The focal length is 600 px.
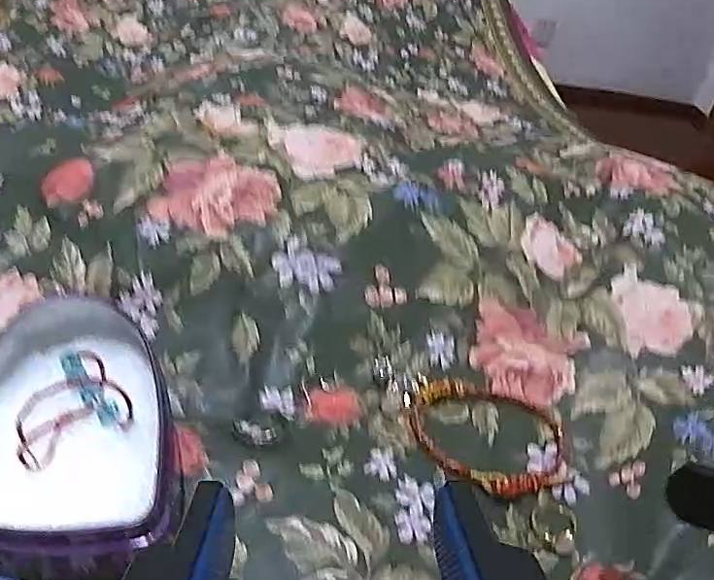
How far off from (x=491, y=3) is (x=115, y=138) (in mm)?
692

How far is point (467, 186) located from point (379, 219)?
62mm

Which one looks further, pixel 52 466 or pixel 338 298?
pixel 338 298

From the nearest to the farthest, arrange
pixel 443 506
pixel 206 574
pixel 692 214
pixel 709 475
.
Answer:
1. pixel 206 574
2. pixel 443 506
3. pixel 709 475
4. pixel 692 214

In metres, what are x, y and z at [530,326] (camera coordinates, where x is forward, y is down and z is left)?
(0.275, 0.016, -0.082)

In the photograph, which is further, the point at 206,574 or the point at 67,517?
the point at 67,517

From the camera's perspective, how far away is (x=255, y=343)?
239 millimetres

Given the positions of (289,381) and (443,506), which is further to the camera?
(289,381)

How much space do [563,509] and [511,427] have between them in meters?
0.041

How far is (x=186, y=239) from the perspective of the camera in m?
0.253

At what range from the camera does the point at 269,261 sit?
0.832ft

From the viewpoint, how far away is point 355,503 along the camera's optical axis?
0.637 ft

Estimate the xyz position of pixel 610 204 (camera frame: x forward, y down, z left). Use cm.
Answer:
(32.2, -5.2, -14.6)

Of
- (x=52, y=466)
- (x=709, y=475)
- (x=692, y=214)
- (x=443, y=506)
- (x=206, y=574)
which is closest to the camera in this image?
(x=206, y=574)

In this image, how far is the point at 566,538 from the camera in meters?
0.198

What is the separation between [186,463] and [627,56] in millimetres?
2163

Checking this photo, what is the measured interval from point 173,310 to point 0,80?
1.235ft

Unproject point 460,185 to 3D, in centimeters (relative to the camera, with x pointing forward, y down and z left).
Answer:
(30.8, -5.5, -5.4)

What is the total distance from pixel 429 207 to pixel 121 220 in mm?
147

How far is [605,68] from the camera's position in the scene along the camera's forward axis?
1.898 m

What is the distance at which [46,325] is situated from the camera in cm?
19.7

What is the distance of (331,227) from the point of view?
26.6 centimetres

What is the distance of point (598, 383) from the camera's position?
0.809 ft
